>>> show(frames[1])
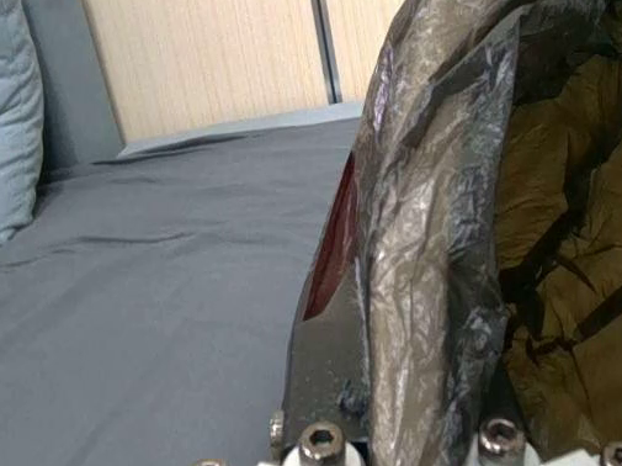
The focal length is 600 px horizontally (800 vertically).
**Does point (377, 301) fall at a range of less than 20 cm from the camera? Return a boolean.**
True

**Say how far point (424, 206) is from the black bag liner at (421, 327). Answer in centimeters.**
About 1.6 cm

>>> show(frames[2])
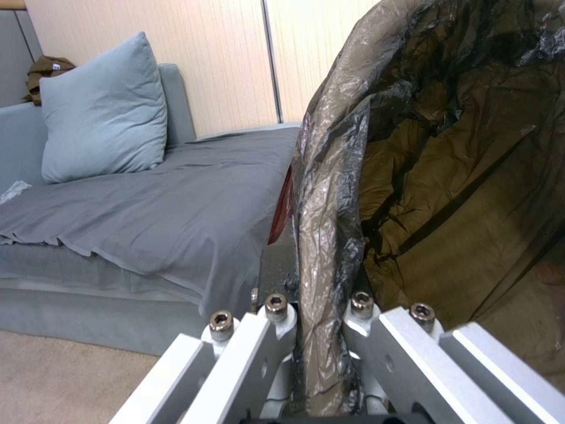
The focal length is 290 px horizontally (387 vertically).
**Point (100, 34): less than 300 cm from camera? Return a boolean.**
True

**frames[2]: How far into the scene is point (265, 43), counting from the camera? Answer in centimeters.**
About 123.6 cm

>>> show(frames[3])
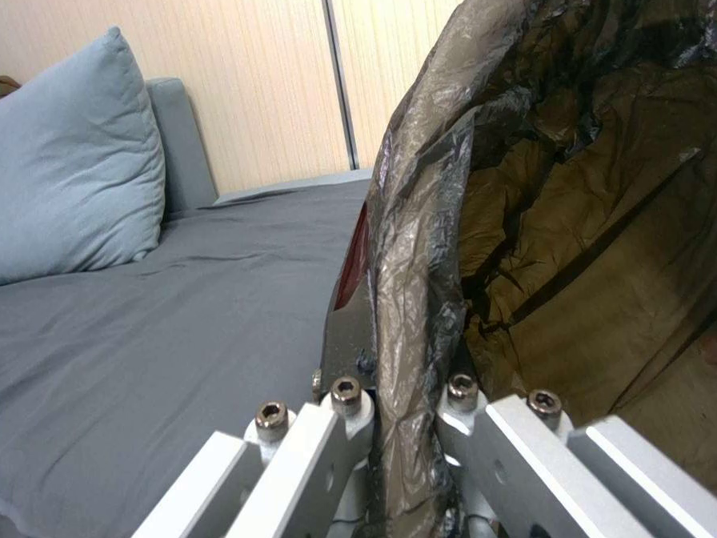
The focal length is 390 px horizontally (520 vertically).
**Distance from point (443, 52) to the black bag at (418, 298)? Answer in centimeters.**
About 5.5 cm

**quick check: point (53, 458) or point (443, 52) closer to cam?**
Point (443, 52)

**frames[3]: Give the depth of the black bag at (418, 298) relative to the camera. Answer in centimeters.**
About 10.4 cm

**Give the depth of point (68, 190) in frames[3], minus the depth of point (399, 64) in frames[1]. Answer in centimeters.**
81.4 cm

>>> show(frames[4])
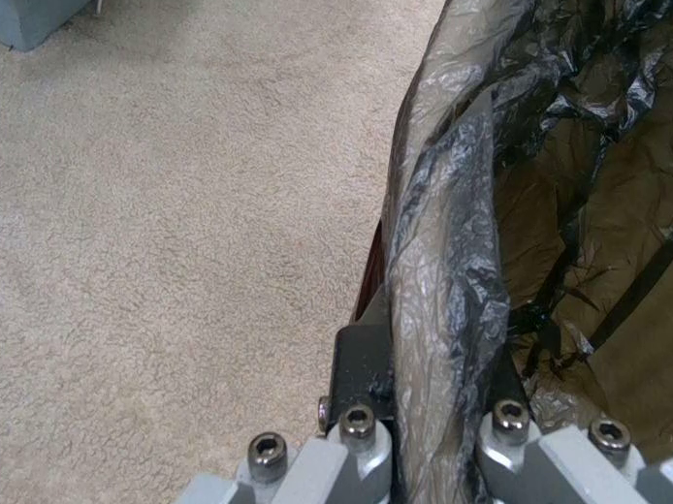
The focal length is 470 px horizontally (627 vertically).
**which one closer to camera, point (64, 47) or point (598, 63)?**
Point (598, 63)

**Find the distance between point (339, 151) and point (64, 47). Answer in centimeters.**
About 28.1 cm

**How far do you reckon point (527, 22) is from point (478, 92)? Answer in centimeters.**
About 4.8 cm

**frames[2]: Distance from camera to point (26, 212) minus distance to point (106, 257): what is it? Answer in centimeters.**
About 31.4 cm

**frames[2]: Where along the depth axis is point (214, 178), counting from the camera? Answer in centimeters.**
About 90.3 cm

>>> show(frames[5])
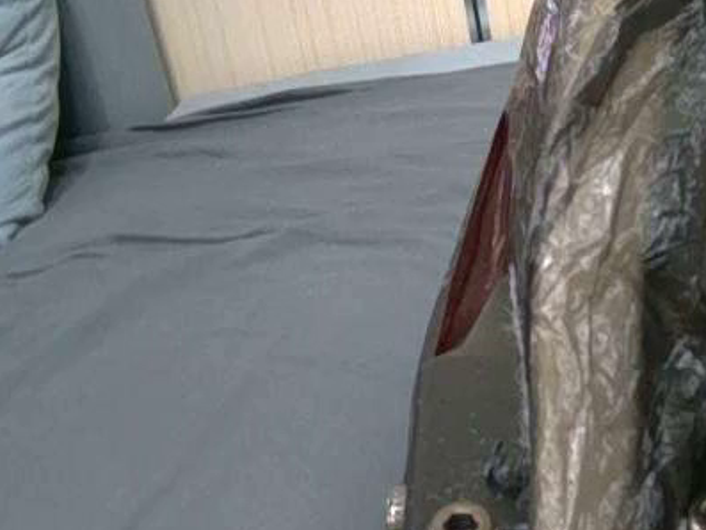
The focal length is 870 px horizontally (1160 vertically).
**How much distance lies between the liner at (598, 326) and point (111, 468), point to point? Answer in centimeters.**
About 46.7 cm

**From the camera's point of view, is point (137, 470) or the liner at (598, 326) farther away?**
Point (137, 470)

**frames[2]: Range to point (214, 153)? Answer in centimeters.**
About 112.2 cm

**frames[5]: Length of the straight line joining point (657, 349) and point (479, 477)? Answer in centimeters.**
About 2.7 cm

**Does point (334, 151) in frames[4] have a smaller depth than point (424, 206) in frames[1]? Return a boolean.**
False

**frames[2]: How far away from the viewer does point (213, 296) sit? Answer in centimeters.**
About 58.0 cm

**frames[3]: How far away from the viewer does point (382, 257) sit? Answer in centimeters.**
About 11.2 cm

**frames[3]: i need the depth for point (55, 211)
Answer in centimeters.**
About 92.3 cm

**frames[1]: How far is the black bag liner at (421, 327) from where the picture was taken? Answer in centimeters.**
About 10.1 cm

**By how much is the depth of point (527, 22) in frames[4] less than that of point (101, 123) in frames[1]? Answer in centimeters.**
99.0 cm

